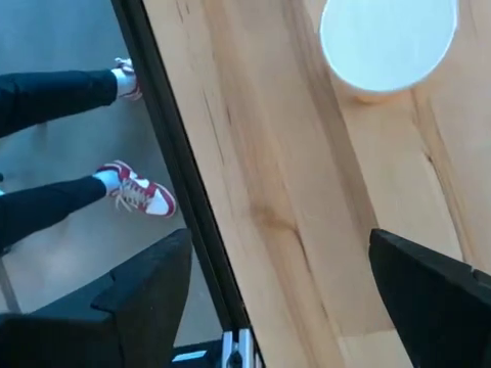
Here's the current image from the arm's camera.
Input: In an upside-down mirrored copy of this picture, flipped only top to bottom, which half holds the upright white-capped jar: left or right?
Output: right
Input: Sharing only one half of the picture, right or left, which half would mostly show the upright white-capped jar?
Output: right
